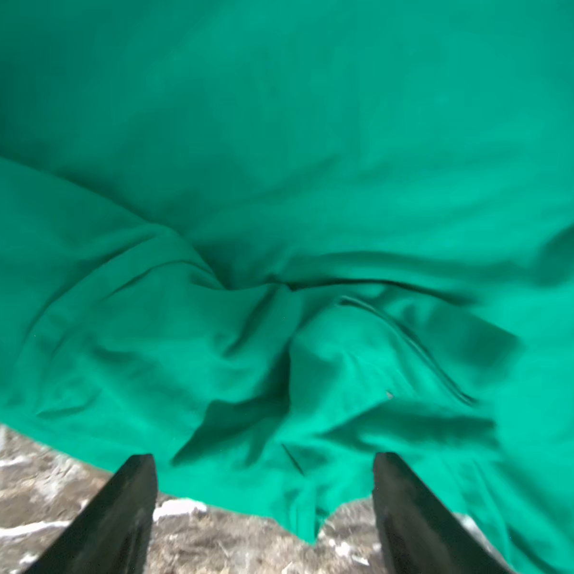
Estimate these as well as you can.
Work out how the tool tip must move in its own frame to touch the cloth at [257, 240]. -> Relative to the gripper's fingertips, the cloth is positioned 0.2 cm left, 4.6 cm up and 5.8 cm forward.
